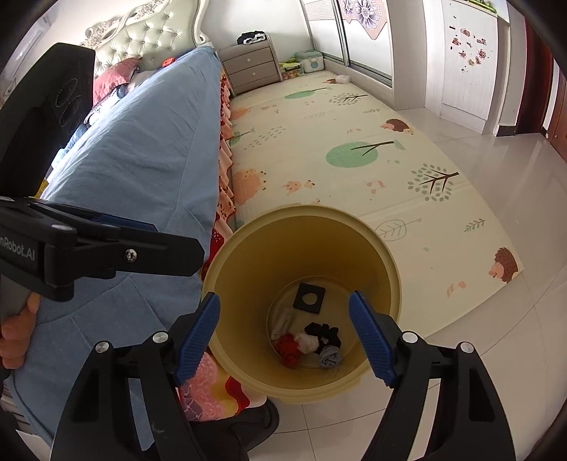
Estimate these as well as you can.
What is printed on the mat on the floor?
It has trees, leaves and little hedgehogs on a cream background.

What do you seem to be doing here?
Picking up or dropping small items in a tub

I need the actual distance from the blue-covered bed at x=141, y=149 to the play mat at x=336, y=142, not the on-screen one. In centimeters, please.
77.2 centimeters

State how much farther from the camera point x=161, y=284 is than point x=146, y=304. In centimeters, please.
3.9 centimeters

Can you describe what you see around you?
I'm in a bedroom, looking down at a round tan tub holding a few small items, including something red and something black. A bed with a blue cover and a tufted headboard is on the left, and a printed mat lies on the shiny tiled floor. A grey chest of drawers stands at the far end, near a glass door or window.

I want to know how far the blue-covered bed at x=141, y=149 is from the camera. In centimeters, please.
26.7 centimeters

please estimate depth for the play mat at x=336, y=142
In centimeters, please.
83.5 centimeters

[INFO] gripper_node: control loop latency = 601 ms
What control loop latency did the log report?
The log reported a control loop latency of 601 ms.

